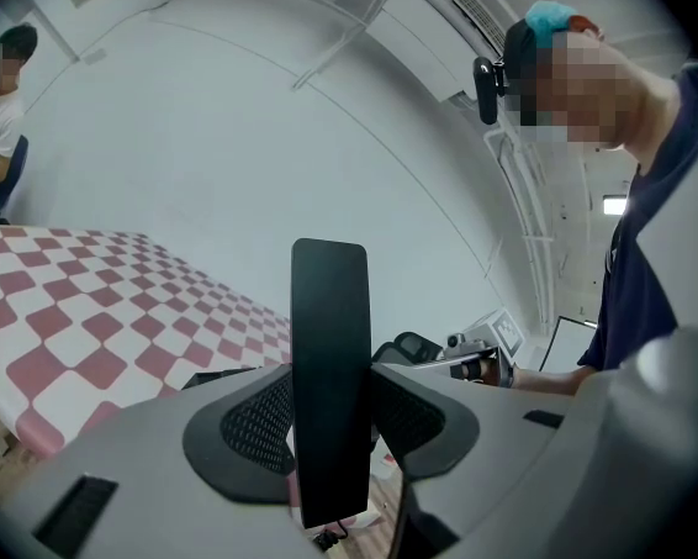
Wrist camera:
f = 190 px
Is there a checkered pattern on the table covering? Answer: Yes, it is checkered.
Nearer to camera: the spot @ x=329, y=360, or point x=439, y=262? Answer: the spot @ x=329, y=360
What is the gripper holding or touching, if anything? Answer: It seems to be holding an upright flat black object.
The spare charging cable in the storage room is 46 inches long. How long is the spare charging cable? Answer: 46 inches
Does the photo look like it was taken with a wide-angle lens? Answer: Yes, straight lines look curved.
